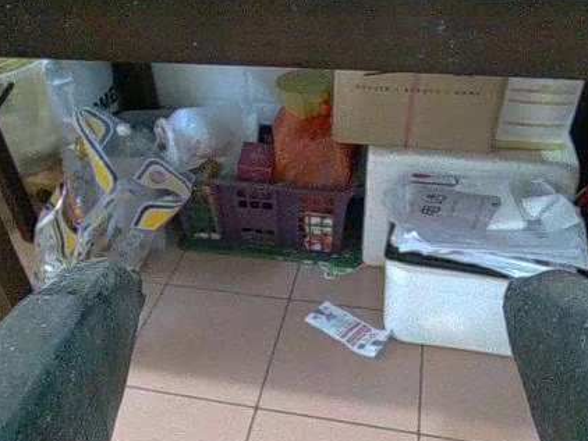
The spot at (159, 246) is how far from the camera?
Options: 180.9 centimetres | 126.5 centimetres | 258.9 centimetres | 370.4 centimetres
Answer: 126.5 centimetres
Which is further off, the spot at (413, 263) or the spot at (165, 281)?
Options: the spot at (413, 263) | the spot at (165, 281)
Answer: the spot at (165, 281)
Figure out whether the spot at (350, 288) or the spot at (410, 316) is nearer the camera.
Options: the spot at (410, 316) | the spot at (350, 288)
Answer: the spot at (410, 316)
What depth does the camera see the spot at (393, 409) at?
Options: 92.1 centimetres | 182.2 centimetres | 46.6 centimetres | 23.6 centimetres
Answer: 92.1 centimetres
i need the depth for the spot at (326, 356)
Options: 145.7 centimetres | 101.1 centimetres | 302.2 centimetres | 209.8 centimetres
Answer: 101.1 centimetres
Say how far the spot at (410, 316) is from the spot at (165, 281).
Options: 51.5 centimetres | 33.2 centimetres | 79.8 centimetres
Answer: 51.5 centimetres
